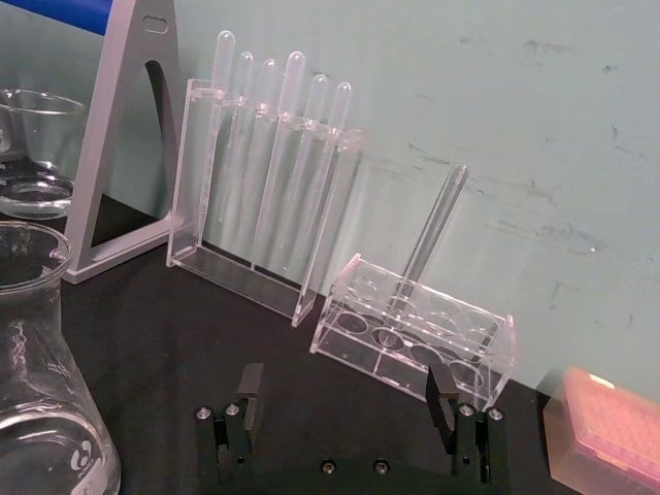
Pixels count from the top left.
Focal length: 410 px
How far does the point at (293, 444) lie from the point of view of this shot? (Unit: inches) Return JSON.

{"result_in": 11.0}

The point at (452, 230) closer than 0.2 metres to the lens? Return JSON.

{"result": false}

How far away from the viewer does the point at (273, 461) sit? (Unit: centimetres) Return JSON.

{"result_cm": 26.4}

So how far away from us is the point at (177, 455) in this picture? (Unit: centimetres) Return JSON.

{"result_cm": 24.9}

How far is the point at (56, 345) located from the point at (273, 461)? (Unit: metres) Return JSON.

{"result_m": 0.159}

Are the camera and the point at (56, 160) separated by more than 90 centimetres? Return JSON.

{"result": false}

